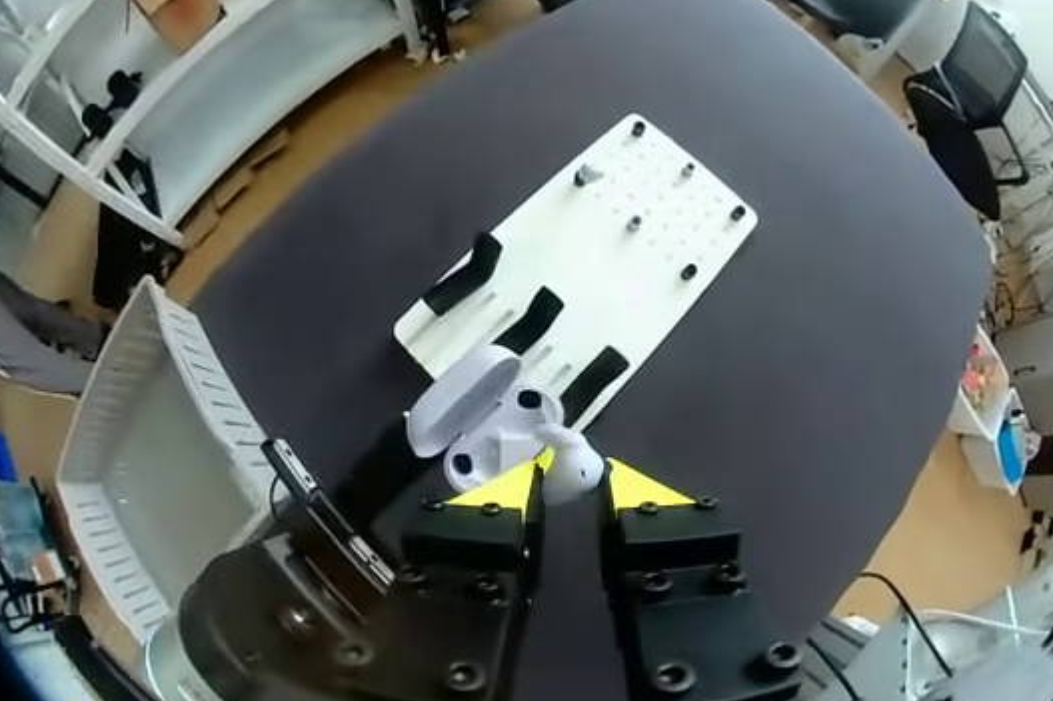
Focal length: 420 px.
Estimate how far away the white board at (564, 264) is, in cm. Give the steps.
Physical span ~ 15.7 cm
Edges: (513, 213), (650, 350)
Span in pixels = sqrt((650 - 513)**2 + (350 - 213)**2) = 194 px
Depth = focal length * physical span / span in pixels = 420 * 15.7 / 194 = 34.0 cm
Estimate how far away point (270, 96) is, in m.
0.988
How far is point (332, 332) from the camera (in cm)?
30.2
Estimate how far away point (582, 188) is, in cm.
35.3
